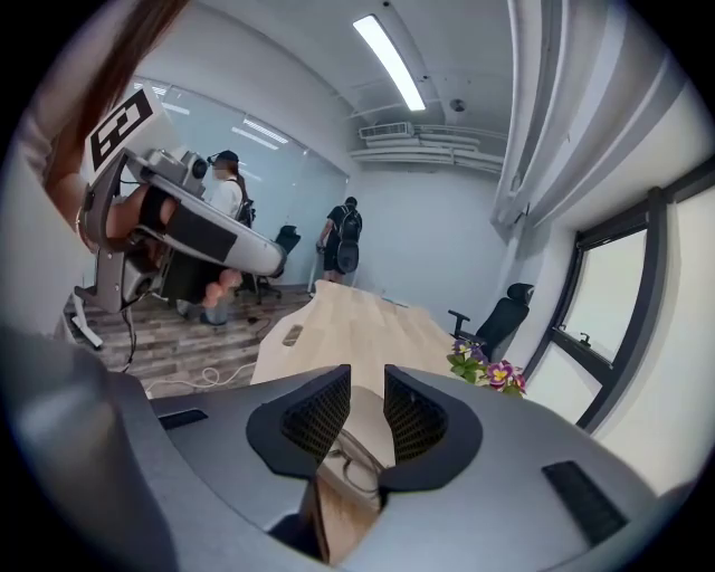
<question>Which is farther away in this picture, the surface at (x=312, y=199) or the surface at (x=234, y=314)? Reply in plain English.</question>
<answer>That would be the surface at (x=312, y=199).</answer>
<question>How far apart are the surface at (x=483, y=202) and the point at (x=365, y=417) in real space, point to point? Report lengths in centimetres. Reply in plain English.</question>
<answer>Looks like 295 centimeters.</answer>
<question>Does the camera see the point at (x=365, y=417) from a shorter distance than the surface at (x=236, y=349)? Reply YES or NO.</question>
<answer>YES.</answer>
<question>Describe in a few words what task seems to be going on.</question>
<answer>Demonstrating or testing handheld grippers</answer>
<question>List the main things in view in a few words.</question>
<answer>Gripper jaws, handheld device, people, table, office chairs, flowers, window</answer>
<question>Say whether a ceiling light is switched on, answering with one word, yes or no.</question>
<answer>Yes</answer>
